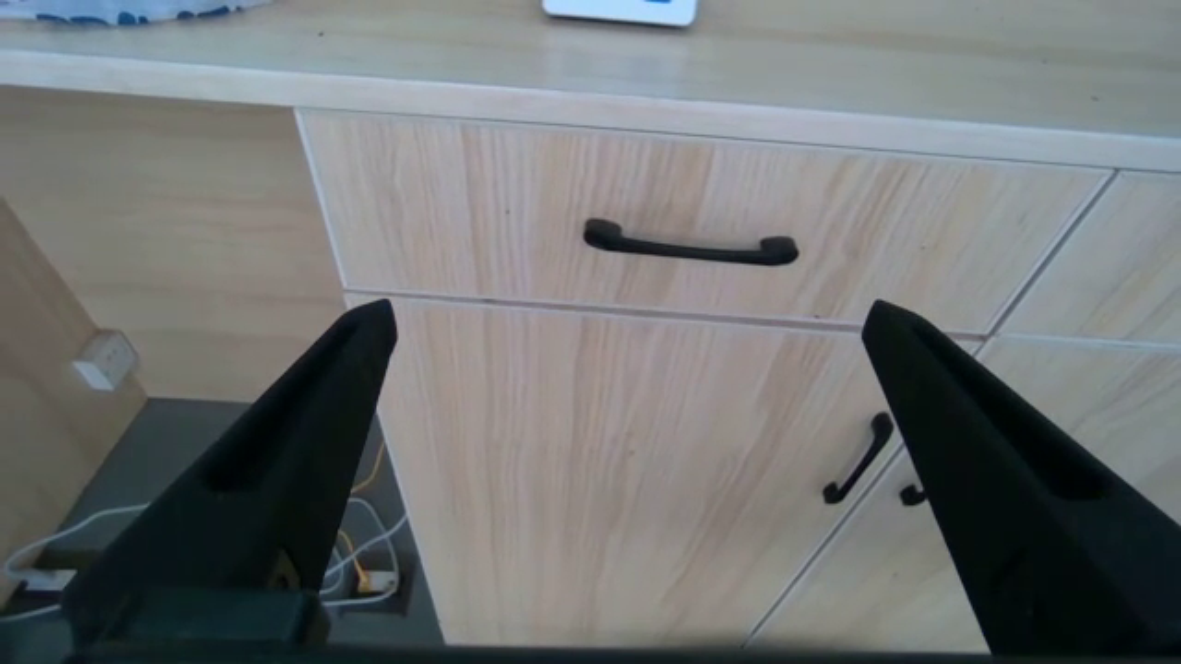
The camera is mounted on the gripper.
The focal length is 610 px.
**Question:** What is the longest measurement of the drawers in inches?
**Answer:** 17.6 inches

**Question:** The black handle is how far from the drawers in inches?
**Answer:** 3.5 inches

